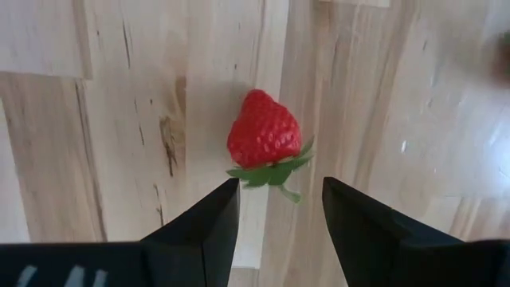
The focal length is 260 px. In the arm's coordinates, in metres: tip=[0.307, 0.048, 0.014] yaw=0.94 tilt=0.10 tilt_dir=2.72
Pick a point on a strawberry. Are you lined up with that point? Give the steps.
Strawberry: pixel (268, 155)
Spot straight below the gripper: (282, 167)
Offset right in the image ~ -0.008 m
Offset up in the image ~ 0.015 m
Image right, in the arm's axes = (cos(yaw), sin(yaw)) = (cos(0.94), sin(0.94)) = (0.590, 0.808)
Image up, in the arm's axes = (-sin(yaw), cos(yaw)) = (-0.808, 0.590)
Move = offset right * image right + offset up * image up = -0.008 * (0.590, 0.808) + 0.015 * (-0.808, 0.590) = (-0.017, 0.002) m
Goal = tip + move = (0.307, 0.048) + (-0.017, 0.002) = (0.290, 0.050) m
Length of the move = sqrt((-0.017)**2 + 0.002**2) = 0.017 m
Lined up (within 0.02 m)? 0.017 < 0.02, so yes
